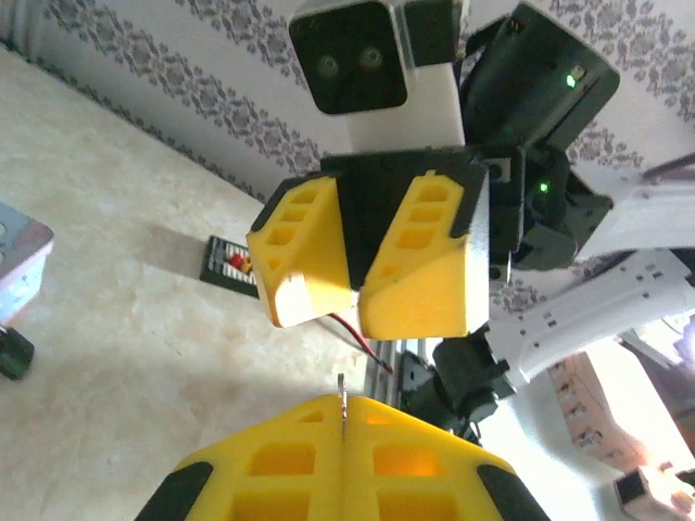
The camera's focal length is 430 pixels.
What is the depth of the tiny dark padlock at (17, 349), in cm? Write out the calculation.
Real size ≈ 3.7 cm
Edges: (17, 332), (17, 380)
Size in pixels = 380 − 332 = 48 px
Distance from the camera = focal length × real size / size in pixels = 430 × 3.7 / 48 = 33.1 cm
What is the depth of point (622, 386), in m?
0.755
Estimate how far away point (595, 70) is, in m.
0.225
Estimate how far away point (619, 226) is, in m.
0.297
